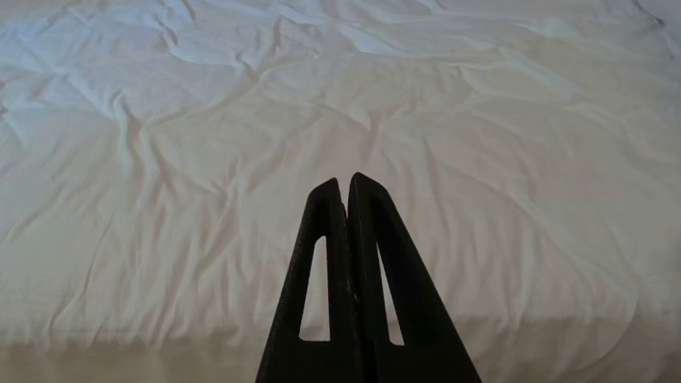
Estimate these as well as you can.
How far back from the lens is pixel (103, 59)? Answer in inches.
about 28.6 inches
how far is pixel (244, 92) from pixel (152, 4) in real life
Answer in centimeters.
about 39.0 centimeters
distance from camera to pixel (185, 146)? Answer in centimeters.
about 56.4 centimeters
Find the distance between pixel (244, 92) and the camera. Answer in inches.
about 26.2 inches
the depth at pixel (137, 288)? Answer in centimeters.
about 43.1 centimeters
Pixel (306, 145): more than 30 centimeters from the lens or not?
yes
